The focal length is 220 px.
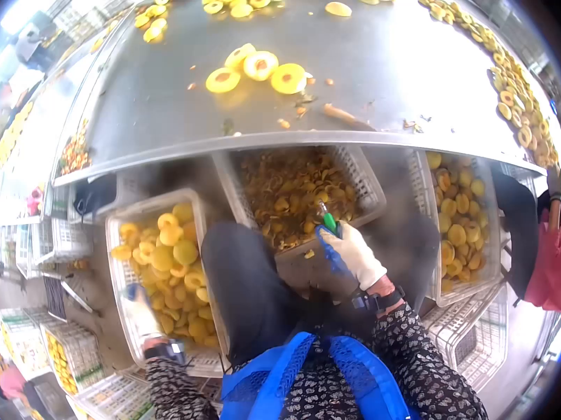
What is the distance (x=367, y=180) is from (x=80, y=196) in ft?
3.57

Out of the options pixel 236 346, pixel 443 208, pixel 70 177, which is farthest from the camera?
pixel 443 208

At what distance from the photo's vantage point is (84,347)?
592mm

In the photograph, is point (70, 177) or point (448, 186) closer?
point (70, 177)

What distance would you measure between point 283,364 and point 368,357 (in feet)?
0.34

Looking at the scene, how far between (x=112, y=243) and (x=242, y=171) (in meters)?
0.54

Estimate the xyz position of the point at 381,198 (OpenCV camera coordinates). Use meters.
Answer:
(0.252, -0.031, 0.495)

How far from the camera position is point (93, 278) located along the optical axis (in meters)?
0.83

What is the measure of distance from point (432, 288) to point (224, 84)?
29.45 inches

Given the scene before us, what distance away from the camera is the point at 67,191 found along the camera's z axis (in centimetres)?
66.2

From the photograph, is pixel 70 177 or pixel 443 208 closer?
pixel 70 177

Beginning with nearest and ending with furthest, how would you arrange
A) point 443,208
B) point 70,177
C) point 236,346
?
point 236,346, point 70,177, point 443,208

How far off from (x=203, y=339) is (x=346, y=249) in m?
0.59

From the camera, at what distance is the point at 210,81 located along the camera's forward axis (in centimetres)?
38.7

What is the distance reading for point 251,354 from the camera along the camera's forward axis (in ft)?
1.18

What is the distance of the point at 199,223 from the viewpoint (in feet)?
1.64

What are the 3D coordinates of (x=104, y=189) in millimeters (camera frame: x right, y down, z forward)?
(-690, -91, 639)

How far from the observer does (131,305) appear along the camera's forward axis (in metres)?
0.35

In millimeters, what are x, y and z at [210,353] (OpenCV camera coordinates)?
(-220, 472, 566)

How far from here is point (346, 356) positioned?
0.21 meters

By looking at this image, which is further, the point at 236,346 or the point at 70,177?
the point at 70,177

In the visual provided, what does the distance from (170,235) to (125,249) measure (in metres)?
0.21

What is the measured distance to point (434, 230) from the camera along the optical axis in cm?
31.6
